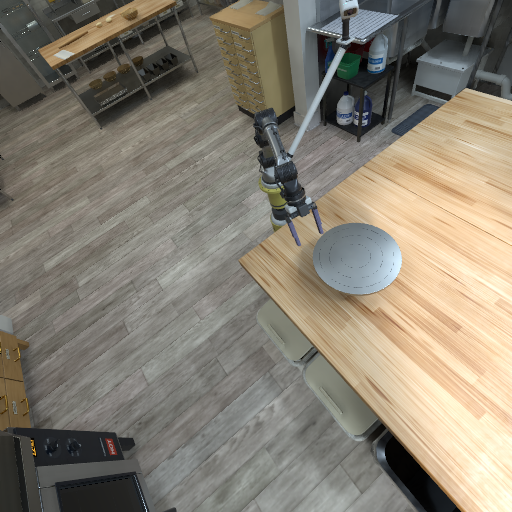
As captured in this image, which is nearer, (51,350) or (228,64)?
(51,350)

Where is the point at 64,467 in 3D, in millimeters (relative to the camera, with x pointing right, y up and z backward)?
(-744, -822, -1115)

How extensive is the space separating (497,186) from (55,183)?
4.39 m

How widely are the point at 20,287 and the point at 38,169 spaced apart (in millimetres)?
2041

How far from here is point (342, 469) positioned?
1.50 meters

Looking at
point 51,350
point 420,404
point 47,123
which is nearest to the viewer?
point 420,404

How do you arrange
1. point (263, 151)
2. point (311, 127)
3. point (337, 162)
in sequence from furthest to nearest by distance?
1. point (311, 127)
2. point (337, 162)
3. point (263, 151)

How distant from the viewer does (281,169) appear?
0.86m

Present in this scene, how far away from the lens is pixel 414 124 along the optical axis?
2.77 metres

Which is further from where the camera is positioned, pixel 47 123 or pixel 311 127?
pixel 47 123

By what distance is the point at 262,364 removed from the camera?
1.88 m

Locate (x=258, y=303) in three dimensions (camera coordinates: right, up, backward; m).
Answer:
(0.019, -0.352, -2.125)

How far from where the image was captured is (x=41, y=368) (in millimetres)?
2243

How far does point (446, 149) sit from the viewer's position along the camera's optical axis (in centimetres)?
134.0

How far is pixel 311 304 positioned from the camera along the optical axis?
3.545 ft

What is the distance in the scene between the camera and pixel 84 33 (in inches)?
150.28

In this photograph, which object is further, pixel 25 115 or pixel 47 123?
pixel 25 115

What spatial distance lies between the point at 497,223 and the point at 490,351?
1.669ft

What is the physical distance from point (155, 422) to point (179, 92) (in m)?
4.28

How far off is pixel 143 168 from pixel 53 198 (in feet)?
3.88

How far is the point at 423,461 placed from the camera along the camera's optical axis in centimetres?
77.2

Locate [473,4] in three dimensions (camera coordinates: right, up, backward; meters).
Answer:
(1.645, 1.902, -2.169)

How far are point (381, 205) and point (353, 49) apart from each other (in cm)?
215.4
